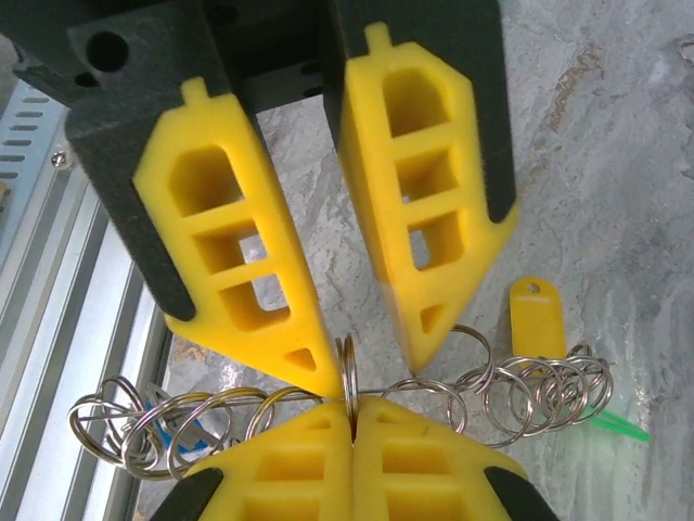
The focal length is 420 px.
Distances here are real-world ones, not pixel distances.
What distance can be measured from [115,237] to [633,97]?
0.976 ft

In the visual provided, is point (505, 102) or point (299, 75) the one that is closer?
point (505, 102)

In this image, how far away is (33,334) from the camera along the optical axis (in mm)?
208

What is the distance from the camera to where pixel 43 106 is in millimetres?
260

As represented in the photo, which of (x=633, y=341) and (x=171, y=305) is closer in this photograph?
(x=171, y=305)

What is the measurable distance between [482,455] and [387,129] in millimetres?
54

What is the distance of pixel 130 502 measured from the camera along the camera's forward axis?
0.587 ft

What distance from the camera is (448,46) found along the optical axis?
67 mm

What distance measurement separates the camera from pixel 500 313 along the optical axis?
19.7 centimetres

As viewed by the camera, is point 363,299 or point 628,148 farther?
point 628,148

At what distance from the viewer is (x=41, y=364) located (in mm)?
203

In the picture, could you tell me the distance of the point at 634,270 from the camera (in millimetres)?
200

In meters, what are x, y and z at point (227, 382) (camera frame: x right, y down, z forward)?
(-0.055, 0.056, 0.193)

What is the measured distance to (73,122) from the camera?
64 millimetres

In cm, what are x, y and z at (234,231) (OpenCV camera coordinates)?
(-2.1, -0.5, 7.6)

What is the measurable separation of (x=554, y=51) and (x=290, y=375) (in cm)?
26.3

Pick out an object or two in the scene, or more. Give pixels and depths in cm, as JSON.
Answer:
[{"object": "counter", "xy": [607, 163], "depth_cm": 22.2}]

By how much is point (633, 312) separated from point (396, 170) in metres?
0.175
